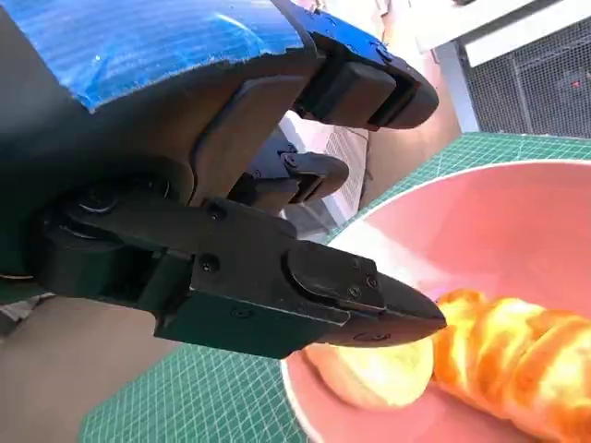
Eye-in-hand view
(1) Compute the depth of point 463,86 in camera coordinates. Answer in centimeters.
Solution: 104.3 centimeters
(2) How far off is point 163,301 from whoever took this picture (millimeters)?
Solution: 82 millimeters
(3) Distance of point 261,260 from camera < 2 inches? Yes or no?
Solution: no
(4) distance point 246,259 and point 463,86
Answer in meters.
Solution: 1.156 meters
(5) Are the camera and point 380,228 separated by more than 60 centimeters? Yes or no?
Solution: no
